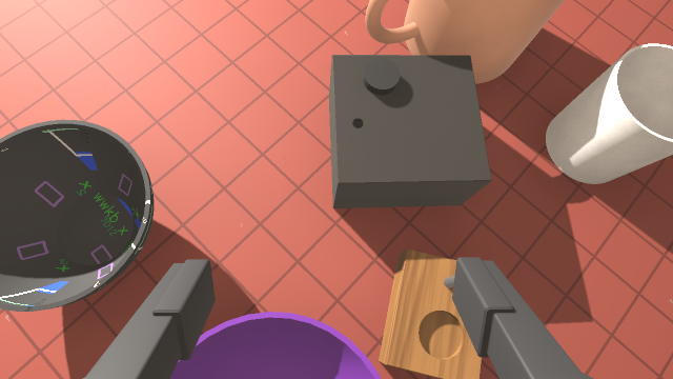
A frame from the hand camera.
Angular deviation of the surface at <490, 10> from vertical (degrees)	0
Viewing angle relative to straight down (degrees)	18
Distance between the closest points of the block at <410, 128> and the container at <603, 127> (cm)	6.9
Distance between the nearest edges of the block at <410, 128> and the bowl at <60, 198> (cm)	9.9
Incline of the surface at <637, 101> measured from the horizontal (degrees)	88
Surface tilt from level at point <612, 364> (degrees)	0
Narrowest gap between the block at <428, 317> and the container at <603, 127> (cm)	10.1
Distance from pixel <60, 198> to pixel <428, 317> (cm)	23.6
